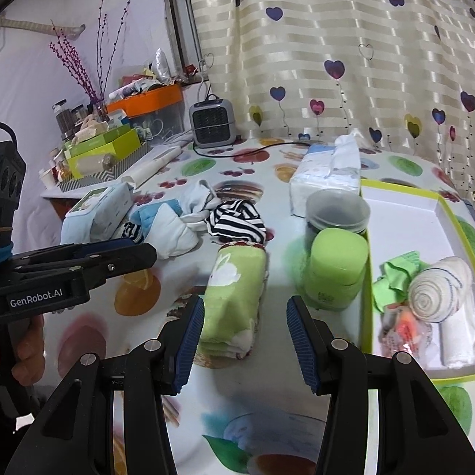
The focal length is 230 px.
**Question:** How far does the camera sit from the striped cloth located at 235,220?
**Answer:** 243 mm

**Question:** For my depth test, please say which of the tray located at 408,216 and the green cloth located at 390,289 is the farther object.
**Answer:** the tray

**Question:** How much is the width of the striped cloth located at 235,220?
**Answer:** 68 mm

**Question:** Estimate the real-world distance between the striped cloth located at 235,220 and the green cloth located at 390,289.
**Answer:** 176 mm

